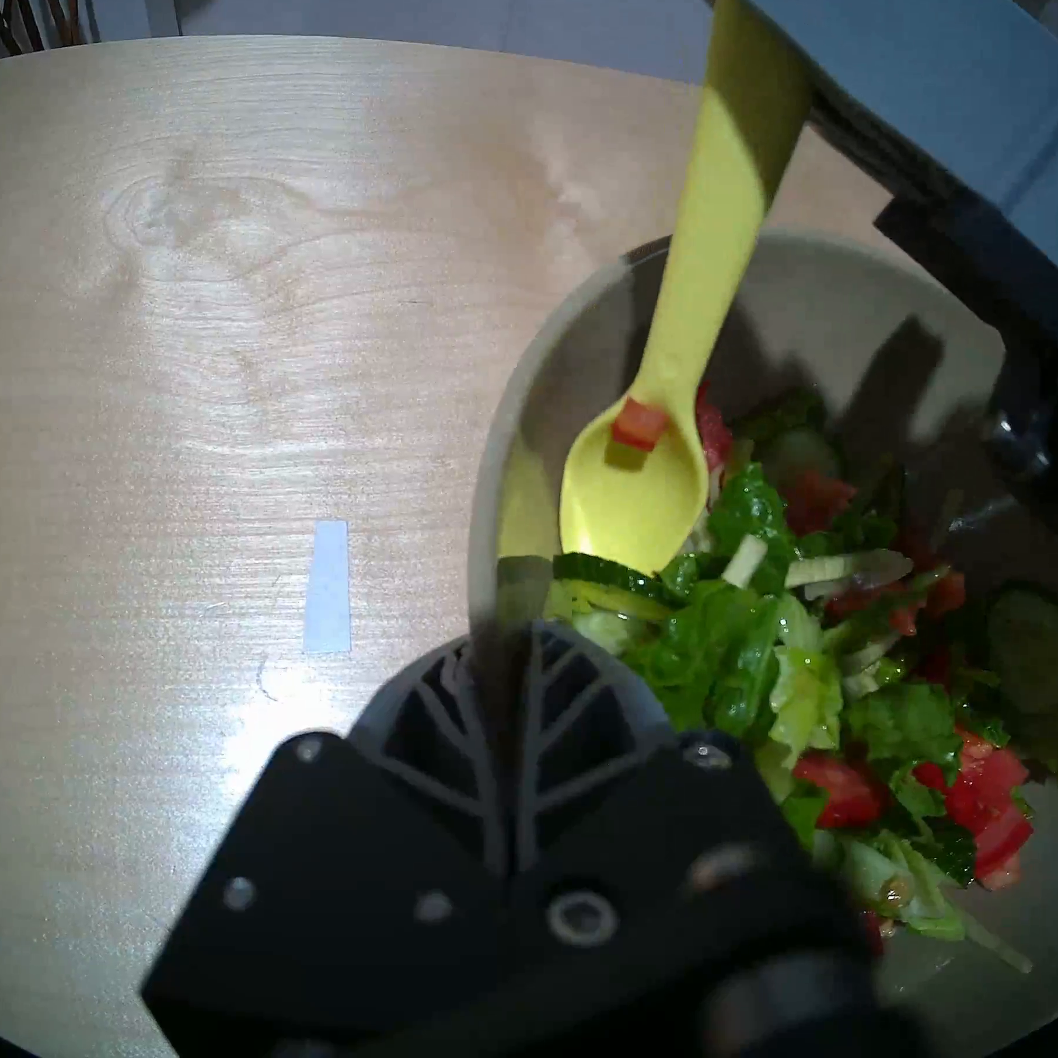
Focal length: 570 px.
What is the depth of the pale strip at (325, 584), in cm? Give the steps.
Physical size ≈ 4.2 cm
Edge pixels: (324, 521), (327, 655)
Size in pixels = √((327 - 324)² + (655 - 521)²) = 134 px
Depth = focal length × physical size / size in pixels = 570 × 4.2 / 134 = 17.9 cm
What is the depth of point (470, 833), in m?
0.072
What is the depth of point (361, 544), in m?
0.180
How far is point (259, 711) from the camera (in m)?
0.151
